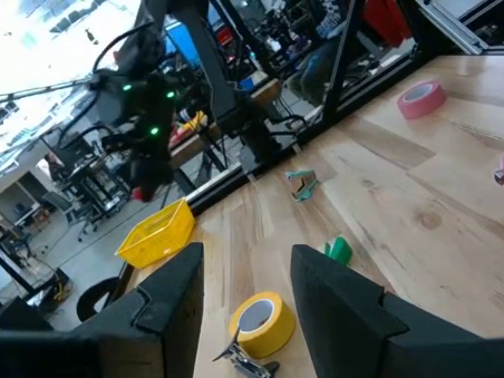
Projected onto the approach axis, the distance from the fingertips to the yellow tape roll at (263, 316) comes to 19.5 cm.
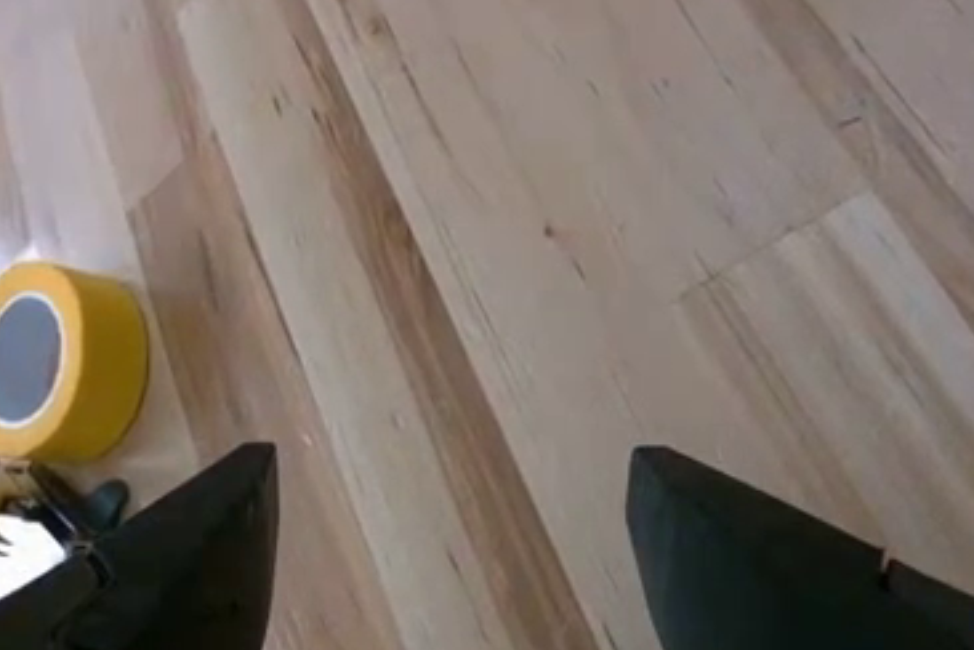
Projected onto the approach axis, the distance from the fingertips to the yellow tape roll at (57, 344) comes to 14.3 cm.
